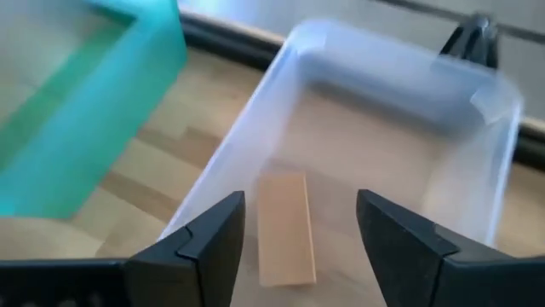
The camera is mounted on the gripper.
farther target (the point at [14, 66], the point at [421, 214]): The point at [14, 66].
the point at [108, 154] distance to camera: 200mm.
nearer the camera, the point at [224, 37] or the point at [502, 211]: The point at [502, 211].
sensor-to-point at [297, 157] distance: 205mm.
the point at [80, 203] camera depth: 196mm.
